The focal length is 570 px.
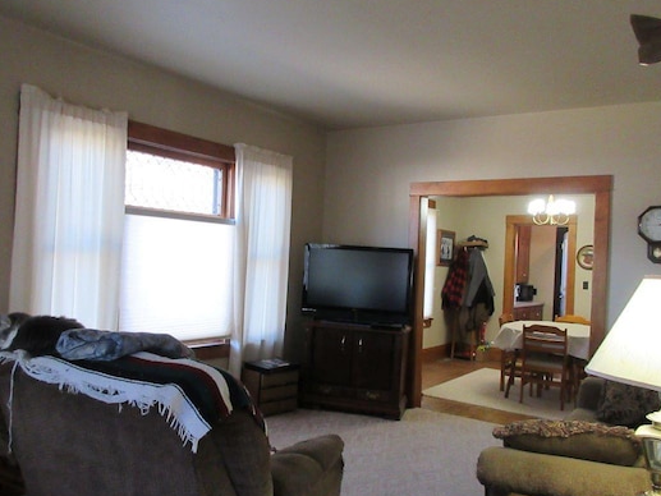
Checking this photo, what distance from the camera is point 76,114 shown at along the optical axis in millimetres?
3584

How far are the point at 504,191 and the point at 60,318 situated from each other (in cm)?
391

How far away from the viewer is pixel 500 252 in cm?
849

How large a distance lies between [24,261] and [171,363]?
2.23m

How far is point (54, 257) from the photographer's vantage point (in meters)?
3.49

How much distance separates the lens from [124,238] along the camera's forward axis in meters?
3.98

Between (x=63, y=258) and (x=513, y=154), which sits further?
(x=513, y=154)

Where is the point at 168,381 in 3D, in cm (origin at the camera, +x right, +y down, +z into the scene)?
(-43, 36, 152)

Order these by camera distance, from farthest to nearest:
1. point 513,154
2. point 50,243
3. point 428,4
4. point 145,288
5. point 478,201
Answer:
point 478,201 → point 513,154 → point 145,288 → point 50,243 → point 428,4

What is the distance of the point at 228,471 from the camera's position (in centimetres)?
164

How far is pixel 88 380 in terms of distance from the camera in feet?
5.38

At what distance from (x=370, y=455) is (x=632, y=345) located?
8.83ft

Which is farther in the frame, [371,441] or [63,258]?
[371,441]

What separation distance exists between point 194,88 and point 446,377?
4.43 metres

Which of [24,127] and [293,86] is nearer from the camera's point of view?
[24,127]

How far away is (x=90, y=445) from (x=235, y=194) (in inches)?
125

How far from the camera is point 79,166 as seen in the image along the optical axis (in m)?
3.61

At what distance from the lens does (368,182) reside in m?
5.66

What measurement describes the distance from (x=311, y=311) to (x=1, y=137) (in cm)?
288

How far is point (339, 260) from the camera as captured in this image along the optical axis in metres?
5.21

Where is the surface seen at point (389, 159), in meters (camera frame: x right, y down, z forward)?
(0.57, -0.85, 5.55)

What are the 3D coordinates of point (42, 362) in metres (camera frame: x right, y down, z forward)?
(-0.89, 0.36, 1.76)

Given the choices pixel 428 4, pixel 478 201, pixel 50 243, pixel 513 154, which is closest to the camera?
pixel 428 4
